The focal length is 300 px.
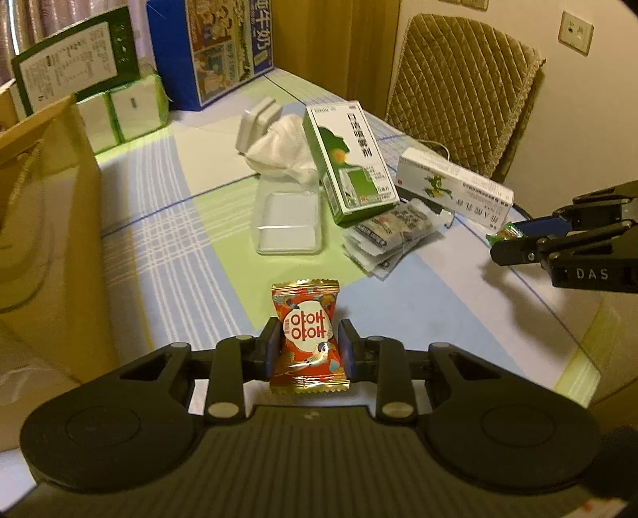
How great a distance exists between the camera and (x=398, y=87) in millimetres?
796

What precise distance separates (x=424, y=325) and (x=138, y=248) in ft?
0.835

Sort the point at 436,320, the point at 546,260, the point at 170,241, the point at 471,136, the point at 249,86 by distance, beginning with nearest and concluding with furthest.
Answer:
the point at 546,260
the point at 436,320
the point at 170,241
the point at 249,86
the point at 471,136

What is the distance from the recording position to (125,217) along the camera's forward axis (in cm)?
27.5

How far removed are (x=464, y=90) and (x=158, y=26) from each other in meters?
0.719

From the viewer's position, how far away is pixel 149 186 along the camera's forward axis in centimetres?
31.0

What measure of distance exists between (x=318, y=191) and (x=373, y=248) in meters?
0.108

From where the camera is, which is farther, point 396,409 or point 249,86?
point 249,86

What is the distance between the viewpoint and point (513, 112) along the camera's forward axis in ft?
1.734

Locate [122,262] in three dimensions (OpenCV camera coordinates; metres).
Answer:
(-0.175, 0.009, 0.236)

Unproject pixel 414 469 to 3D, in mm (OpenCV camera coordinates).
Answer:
(19, 40, 41)

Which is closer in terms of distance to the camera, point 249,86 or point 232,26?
point 232,26

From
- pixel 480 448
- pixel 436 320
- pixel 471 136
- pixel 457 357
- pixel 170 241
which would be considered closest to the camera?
pixel 480 448

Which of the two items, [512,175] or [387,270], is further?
[512,175]

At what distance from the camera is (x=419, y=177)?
0.944 ft

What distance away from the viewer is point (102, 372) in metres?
0.139

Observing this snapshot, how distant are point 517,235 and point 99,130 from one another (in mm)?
539

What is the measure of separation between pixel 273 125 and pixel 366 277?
188 millimetres

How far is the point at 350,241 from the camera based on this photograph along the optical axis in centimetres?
23.2

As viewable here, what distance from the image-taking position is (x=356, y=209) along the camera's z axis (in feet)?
0.804

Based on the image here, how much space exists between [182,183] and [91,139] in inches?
8.83

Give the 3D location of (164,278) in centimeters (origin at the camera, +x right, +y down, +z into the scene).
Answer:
(-12.1, 2.2, 22.5)

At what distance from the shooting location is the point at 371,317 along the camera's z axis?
20.6cm
